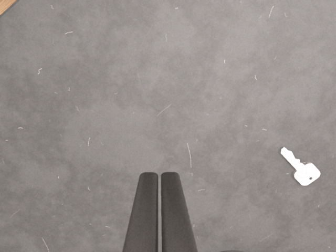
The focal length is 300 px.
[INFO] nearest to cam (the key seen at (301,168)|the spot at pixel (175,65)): The spot at pixel (175,65).
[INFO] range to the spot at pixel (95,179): 307 mm.
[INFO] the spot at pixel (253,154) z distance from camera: 300 mm.
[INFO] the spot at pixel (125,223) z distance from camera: 332 mm.
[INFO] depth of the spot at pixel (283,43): 255 mm.
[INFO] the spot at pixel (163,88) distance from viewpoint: 268 mm.
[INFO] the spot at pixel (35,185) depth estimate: 307 mm.
